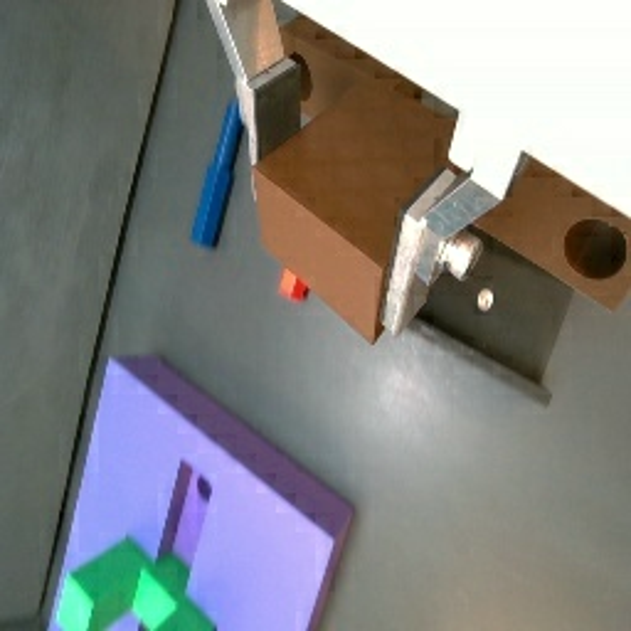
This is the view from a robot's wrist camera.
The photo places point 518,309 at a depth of 26.0 cm.
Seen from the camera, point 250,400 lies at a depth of 34.9 cm.
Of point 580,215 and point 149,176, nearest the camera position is point 580,215.
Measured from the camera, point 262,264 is 34.6 cm away.
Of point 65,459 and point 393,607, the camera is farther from point 65,459.
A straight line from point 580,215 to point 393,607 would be 25.2 cm long.
